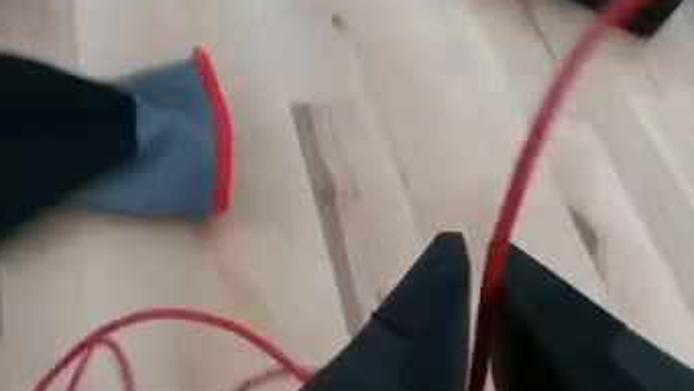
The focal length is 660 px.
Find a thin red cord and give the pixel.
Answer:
(564, 88)

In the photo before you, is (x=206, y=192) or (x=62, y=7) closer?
(x=206, y=192)

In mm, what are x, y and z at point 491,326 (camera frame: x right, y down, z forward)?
(21, 19, 95)

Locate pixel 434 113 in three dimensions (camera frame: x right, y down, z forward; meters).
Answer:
(0.046, -0.043, 0.339)

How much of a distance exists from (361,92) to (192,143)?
10.3 cm

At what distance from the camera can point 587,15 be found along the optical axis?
0.43 m

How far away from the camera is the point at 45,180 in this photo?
0.809 ft

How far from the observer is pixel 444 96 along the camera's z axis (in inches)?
13.72

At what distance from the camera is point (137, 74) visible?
284 mm

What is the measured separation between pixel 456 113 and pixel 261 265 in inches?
5.49

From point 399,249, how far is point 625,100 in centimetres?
20.0

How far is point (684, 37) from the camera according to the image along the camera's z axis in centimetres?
45.5

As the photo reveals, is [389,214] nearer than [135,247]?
No

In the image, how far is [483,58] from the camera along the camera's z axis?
1.229 ft

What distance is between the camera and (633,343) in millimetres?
69

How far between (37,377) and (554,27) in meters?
0.34

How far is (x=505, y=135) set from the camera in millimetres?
345

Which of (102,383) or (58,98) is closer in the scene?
(102,383)
